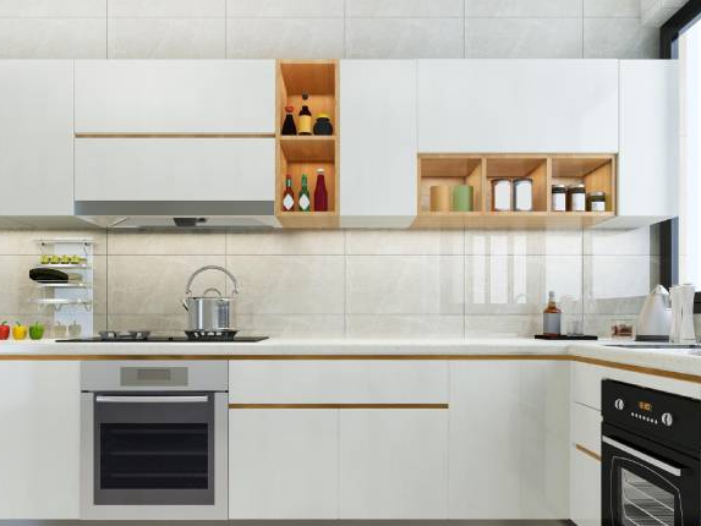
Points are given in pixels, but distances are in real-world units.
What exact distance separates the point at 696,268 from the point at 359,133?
69.5 inches

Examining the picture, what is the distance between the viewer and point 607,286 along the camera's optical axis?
3.39 m

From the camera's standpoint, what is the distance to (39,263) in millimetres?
3359

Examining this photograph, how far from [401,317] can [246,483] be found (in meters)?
1.17

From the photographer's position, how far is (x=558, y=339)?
3130 millimetres

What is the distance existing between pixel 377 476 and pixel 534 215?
1404 millimetres

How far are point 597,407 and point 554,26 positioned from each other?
6.80 ft

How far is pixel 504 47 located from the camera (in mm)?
3434

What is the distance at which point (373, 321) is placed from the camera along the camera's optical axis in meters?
3.37

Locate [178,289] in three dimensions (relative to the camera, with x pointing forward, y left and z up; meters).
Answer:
(3.37, 0.91, -0.14)

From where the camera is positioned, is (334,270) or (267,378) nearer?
(267,378)

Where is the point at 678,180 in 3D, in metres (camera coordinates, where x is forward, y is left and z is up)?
(3.00, -1.53, 0.39)

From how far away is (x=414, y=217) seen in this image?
9.99 feet

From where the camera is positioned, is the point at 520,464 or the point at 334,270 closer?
the point at 520,464

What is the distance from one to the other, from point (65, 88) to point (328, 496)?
2.21 meters

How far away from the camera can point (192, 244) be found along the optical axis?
3.38 meters

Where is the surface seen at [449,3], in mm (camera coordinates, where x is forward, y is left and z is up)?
(3442, -532, 1396)

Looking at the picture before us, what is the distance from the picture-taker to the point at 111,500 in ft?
8.88

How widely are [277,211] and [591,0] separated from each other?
205 cm

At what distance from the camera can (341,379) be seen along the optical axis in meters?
2.74

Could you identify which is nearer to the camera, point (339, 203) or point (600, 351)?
point (600, 351)
